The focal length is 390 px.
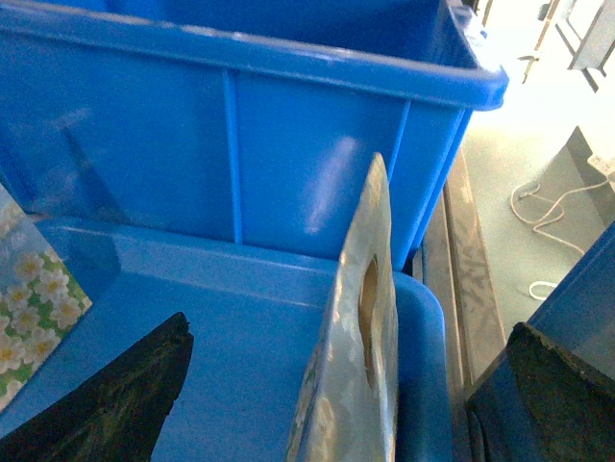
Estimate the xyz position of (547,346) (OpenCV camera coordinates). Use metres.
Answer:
(0.052, 0.024, 0.087)

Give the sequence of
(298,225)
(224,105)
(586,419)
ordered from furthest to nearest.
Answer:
1. (298,225)
2. (224,105)
3. (586,419)

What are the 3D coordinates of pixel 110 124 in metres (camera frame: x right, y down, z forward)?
(-0.128, -0.071, 0.235)

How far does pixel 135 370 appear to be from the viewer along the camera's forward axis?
0.247 ft

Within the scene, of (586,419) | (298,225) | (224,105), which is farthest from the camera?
(298,225)

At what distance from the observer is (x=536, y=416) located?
88 millimetres

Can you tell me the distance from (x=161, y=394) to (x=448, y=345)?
7.44 inches

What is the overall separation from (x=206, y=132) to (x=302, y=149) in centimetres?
5.8

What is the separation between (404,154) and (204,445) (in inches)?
7.64

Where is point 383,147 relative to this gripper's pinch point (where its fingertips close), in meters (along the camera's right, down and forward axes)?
(0.028, -0.073, 0.108)

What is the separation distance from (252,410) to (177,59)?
0.20m

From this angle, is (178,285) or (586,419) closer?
(586,419)

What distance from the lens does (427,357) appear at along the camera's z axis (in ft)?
0.73

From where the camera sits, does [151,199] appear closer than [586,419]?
No

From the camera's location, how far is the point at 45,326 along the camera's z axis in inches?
9.15

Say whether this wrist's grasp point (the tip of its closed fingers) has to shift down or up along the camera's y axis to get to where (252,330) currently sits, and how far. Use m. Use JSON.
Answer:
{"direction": "down", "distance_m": 0.040}

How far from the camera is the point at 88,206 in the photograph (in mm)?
290

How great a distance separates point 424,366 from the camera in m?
0.22

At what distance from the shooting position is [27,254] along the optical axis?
0.22 metres

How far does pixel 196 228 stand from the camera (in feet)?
0.92

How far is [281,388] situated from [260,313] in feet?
0.19

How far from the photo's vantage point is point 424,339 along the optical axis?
0.23 meters

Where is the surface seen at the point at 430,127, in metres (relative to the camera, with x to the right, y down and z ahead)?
(0.059, -0.058, 0.198)

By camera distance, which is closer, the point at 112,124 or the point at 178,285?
the point at 112,124

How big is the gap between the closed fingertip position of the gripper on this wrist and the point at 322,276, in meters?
0.17

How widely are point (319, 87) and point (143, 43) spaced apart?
0.299 ft

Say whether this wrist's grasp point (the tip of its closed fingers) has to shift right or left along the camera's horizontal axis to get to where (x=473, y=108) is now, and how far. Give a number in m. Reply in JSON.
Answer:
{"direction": "right", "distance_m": 0.067}
